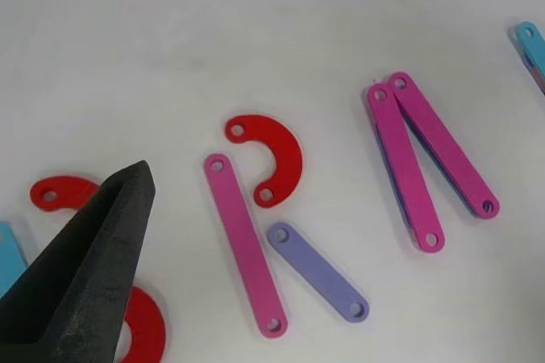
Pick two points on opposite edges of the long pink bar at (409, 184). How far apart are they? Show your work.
Physical size ≈ 13.0 cm
Edge pixels: (374, 85), (433, 251)
Size in pixels = sqrt((433 - 374)^2 + (251 - 85)^2) = 176 px
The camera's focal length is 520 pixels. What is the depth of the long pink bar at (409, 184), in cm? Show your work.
Distance from the camera = focal length * physical size / size in pixels = 520 * 13.0 / 176 = 38.4 cm
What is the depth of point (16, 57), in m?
0.351
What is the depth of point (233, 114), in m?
0.371
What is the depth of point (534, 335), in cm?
37.5
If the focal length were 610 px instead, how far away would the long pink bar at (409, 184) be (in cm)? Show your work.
Distance from the camera = focal length * physical size / size in pixels = 610 * 13.0 / 176 = 45.1 cm
